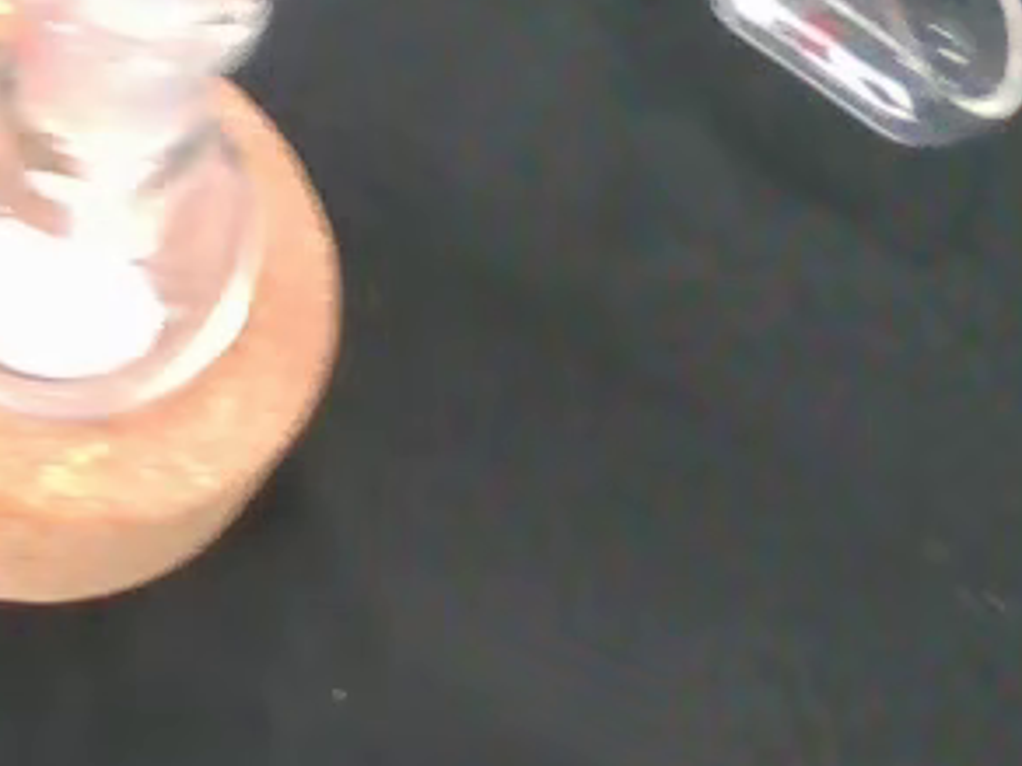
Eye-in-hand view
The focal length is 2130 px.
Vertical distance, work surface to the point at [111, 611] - 0.0 centimeters
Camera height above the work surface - 26.6 centimeters
